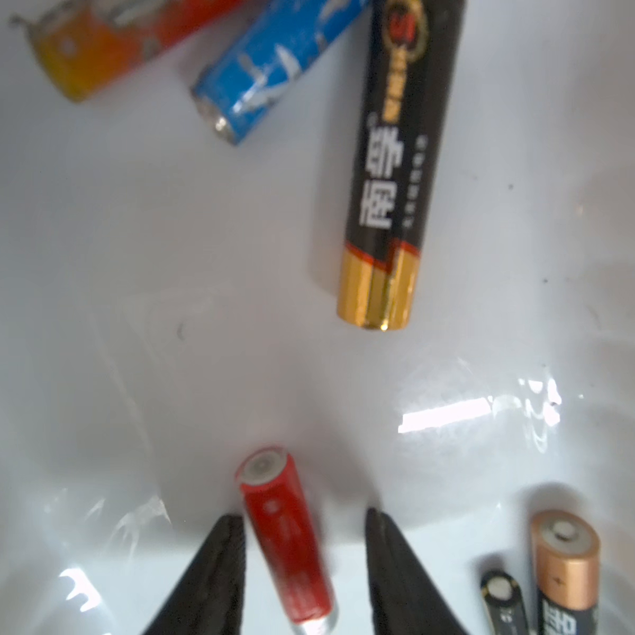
What's the image-vertical offset of the orange battery at (92, 41) from the gripper's line in the wrist camera? Answer: Relative to where the jaws point in the wrist view, the orange battery at (92, 41) is 10.0 cm up.
So is the orange battery at (92, 41) left of the fingers, or right of them? Answer: The orange battery at (92, 41) is positioned to the gripper's left.
Say the move that gets the fingers lined up with the red battery at (265, 477). Answer: In the wrist camera view, aligning the jaws with the red battery at (265, 477) takes a move of 1.0 cm to the left and 2.4 cm up.
